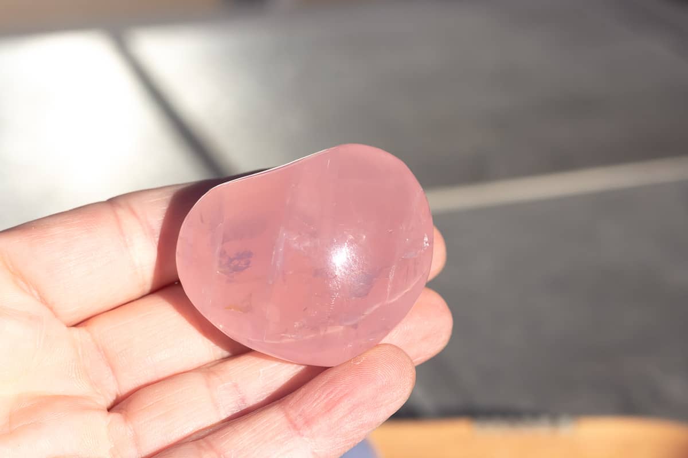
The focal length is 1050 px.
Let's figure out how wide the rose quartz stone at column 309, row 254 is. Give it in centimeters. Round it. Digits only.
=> 5
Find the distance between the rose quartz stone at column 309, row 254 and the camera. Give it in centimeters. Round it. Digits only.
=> 20
